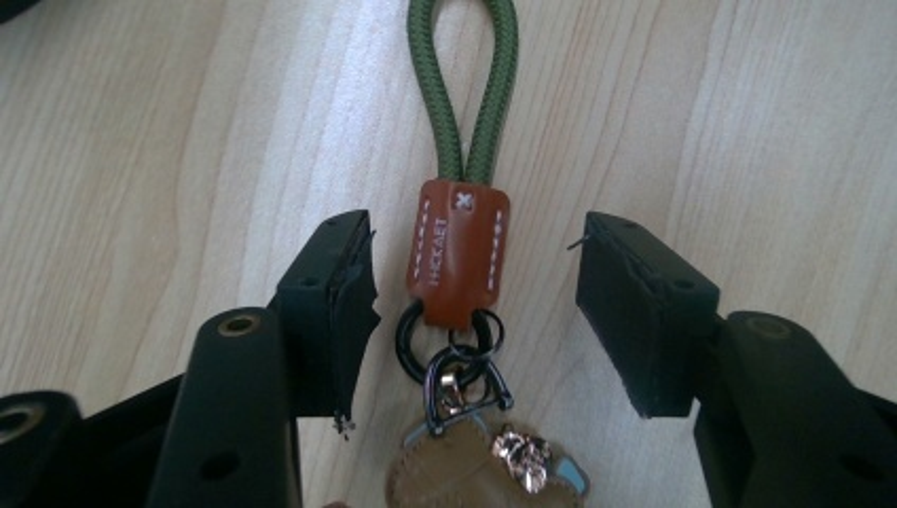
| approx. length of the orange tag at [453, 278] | 1.6 in |
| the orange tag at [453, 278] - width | 1.0 in |
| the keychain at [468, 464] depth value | 4.9 in |
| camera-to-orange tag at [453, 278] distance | 4.9 in |
